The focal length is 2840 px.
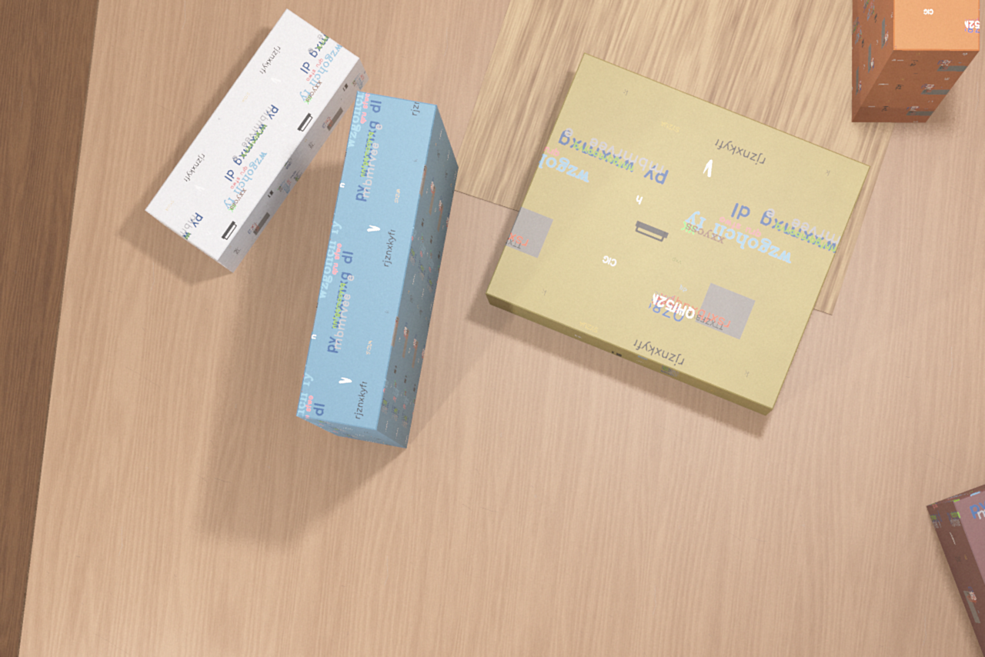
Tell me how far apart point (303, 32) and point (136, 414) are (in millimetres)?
308

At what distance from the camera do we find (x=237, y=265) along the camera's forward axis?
2081mm

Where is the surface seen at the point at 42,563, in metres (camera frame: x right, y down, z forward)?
(-0.328, 0.171, 2.072)

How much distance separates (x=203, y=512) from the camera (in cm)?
207.1

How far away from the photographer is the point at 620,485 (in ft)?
6.763

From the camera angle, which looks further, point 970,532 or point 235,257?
point 235,257

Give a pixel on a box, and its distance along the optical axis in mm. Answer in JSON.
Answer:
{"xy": [676, 234], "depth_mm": 1986}

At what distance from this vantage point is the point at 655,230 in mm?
1987

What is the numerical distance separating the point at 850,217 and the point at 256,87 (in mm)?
441

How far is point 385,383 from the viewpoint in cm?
178.8

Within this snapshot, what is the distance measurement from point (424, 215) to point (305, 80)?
20.2 cm

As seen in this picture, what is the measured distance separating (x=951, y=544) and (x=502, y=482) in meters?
0.326

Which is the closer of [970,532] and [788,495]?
[970,532]

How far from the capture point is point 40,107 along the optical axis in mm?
2958

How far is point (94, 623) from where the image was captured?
2.067 metres

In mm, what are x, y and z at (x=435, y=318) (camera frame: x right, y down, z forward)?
(-42, -7, 2076)

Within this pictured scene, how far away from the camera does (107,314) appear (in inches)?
82.10
